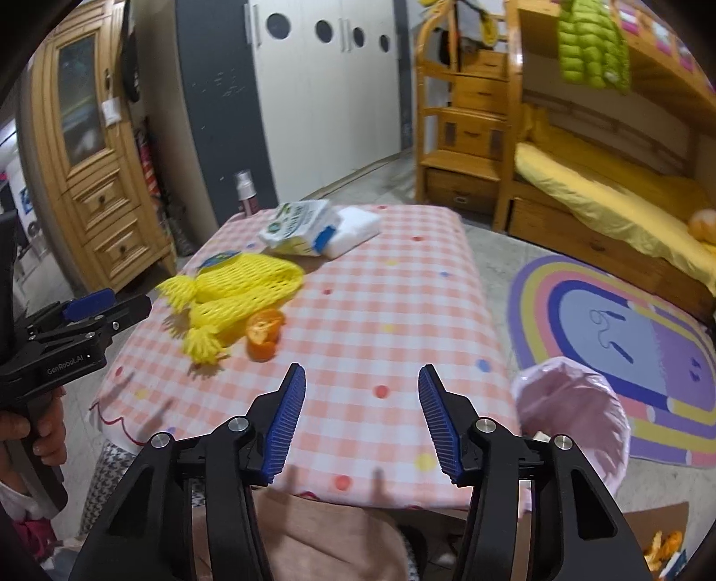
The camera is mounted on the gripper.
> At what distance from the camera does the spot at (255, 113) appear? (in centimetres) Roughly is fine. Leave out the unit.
98
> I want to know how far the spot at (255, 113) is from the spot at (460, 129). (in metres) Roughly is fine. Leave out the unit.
1.09
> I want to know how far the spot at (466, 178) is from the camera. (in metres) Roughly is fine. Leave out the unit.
1.23
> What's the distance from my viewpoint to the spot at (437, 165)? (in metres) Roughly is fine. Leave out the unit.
1.21
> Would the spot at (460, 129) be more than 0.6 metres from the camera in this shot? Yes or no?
Yes.
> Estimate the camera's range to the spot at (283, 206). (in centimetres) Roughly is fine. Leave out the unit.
38
